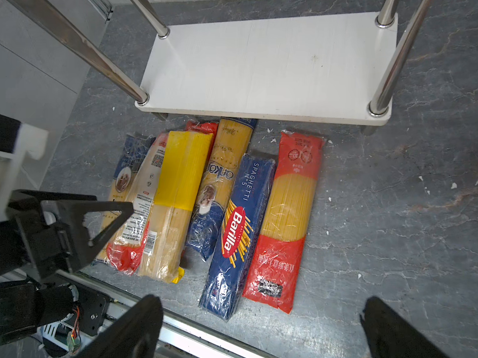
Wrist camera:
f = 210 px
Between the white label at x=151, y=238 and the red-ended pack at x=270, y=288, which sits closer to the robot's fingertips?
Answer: The red-ended pack
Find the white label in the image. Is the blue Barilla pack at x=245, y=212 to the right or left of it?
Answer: Right
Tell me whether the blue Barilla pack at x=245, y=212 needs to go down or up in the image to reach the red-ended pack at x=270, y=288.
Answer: Down
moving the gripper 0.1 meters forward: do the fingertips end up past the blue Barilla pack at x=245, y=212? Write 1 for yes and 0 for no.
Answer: 0
